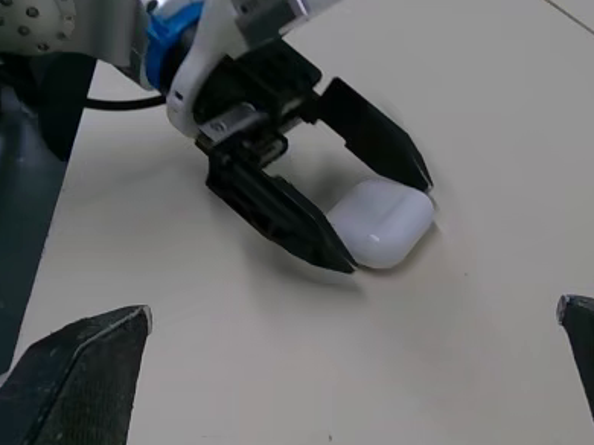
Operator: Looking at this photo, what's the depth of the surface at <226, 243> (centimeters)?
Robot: 30.1cm
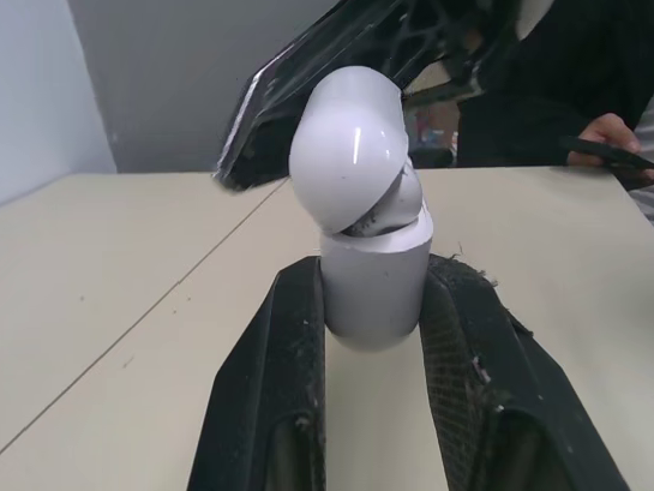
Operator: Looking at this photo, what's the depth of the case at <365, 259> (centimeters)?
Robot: 7.7cm
